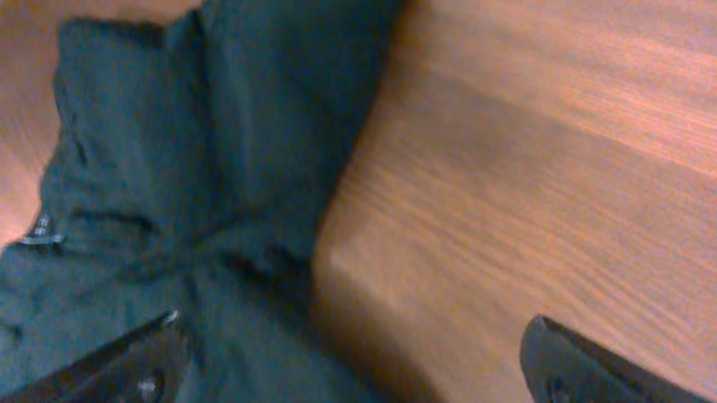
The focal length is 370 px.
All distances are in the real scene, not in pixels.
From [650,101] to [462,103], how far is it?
0.10 m

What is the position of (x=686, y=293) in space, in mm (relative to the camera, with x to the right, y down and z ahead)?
(159, 45, 177)

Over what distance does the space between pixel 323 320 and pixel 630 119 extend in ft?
0.71

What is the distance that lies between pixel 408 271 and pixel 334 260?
0.170 feet

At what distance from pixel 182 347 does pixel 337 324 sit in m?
0.15

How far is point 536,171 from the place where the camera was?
0.21 m

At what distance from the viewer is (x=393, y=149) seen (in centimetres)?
25.1

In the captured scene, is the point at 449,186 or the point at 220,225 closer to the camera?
the point at 449,186

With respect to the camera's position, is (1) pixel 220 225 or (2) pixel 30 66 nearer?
(1) pixel 220 225

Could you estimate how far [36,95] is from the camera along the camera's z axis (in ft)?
1.49

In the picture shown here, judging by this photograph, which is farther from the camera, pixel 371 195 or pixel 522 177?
pixel 371 195

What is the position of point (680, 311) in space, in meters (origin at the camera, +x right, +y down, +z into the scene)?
(0.155, 0.053, 0.176)

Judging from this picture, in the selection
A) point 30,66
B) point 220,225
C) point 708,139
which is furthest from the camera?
point 30,66

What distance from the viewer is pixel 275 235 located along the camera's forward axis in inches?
10.42

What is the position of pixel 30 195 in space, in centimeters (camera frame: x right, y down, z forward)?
(-37.2, -0.6, 40.5)

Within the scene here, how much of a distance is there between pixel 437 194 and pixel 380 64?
0.358 ft

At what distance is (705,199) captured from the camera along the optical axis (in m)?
0.18

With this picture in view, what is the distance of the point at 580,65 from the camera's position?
218 mm

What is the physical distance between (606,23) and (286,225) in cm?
24.1

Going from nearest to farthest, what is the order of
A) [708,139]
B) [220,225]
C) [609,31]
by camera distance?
[708,139] < [609,31] < [220,225]

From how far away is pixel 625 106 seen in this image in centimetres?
20.4

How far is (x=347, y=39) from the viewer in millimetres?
260

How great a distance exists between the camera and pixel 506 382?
0.641 ft
